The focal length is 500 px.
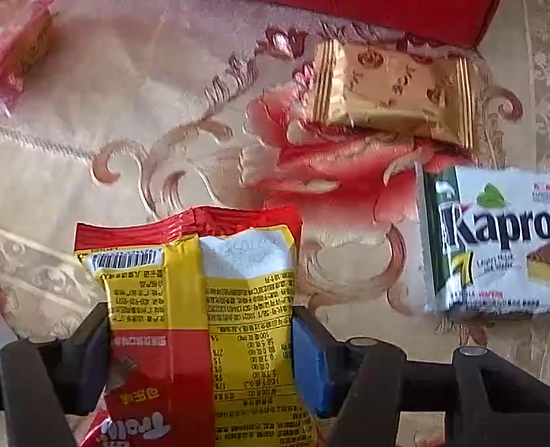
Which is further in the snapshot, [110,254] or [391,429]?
[110,254]

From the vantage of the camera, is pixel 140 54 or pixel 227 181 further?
pixel 140 54

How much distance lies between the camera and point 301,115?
0.714 ft

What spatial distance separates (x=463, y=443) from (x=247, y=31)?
0.721 ft

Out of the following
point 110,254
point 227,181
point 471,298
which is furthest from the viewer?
point 227,181

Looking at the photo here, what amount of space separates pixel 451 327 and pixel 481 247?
0.031 m

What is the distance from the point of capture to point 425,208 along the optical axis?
0.186 meters

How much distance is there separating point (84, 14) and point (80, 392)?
0.221 m

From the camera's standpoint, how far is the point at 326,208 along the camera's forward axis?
0.200 meters

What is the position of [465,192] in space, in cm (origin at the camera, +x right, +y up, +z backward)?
(7.3, 1.1, -18.5)

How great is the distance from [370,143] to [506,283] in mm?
82

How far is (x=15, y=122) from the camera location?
0.212 metres

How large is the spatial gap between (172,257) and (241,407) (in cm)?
4.5

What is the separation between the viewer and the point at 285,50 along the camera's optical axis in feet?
0.769

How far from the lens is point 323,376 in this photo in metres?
0.099

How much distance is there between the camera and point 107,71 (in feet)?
0.741

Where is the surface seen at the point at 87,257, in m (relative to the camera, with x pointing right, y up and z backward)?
(-0.052, -0.010, -0.137)

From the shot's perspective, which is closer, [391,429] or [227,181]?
[391,429]

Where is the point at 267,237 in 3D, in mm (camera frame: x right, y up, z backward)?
(-2, -4, -148)

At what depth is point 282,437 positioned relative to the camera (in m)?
0.124

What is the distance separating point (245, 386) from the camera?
0.126 metres

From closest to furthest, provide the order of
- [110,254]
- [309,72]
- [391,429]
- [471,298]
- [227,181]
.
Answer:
[391,429], [110,254], [471,298], [227,181], [309,72]
